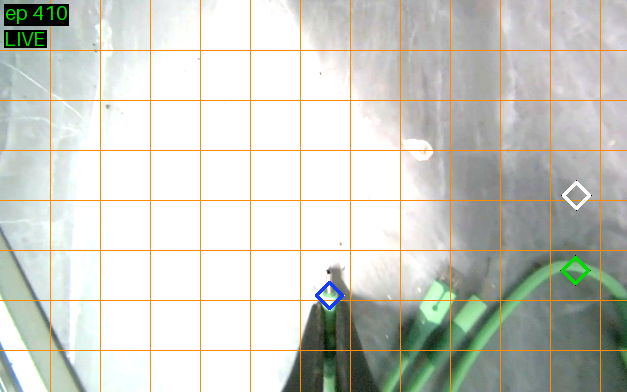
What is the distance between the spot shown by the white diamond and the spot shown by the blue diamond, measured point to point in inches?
4.2
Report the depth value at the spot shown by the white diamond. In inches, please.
3.5
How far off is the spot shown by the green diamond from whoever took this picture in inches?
3.4
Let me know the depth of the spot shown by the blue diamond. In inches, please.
3.5
